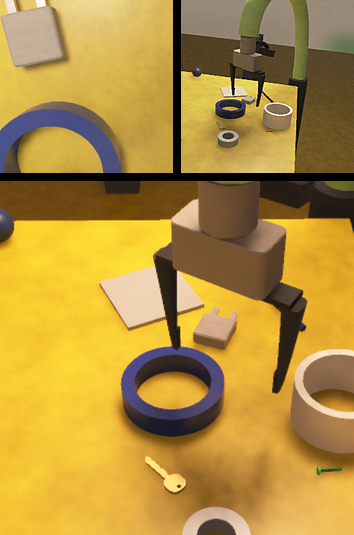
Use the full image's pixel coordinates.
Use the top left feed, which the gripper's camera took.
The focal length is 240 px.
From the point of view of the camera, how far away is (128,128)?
19.9 centimetres

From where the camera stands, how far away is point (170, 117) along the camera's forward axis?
0.192 meters

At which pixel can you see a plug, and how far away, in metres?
(32, 31), 0.181 metres

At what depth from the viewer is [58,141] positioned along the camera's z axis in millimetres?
210

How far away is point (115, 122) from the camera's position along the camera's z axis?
200 millimetres

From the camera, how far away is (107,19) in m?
0.187
